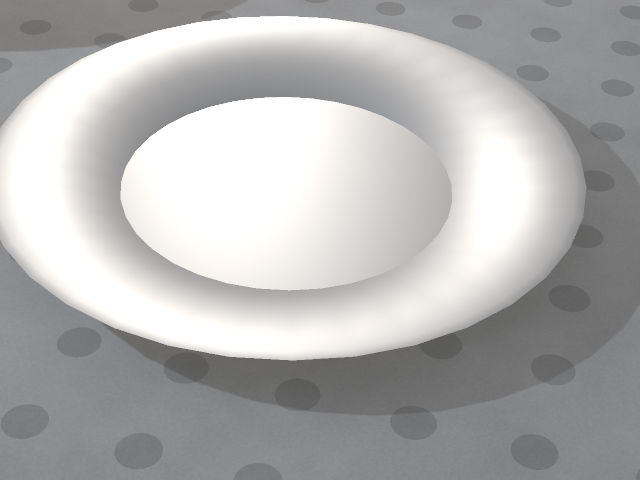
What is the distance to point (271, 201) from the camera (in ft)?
1.258

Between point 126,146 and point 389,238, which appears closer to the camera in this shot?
point 389,238

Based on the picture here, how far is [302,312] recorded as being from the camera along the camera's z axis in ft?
1.091

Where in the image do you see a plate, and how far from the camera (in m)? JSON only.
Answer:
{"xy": [287, 188], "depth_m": 0.389}

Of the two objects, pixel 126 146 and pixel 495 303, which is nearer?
pixel 495 303

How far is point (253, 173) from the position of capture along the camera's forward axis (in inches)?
15.55

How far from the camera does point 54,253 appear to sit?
346 mm

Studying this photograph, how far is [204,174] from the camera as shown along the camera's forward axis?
0.394 m

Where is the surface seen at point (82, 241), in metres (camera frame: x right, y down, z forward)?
(-0.068, 0.000, 0.354)

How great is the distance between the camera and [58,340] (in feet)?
1.105

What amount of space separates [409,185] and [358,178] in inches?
0.65

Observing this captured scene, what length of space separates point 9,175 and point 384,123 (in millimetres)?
126

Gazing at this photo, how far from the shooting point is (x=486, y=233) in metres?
0.364

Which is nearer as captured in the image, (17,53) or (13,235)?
(13,235)

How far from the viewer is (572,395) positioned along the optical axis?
0.326m

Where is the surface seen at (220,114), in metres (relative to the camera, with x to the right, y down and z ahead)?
(-0.034, -0.043, 0.422)

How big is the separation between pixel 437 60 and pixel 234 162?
8.7 cm

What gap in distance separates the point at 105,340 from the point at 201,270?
3.6 cm
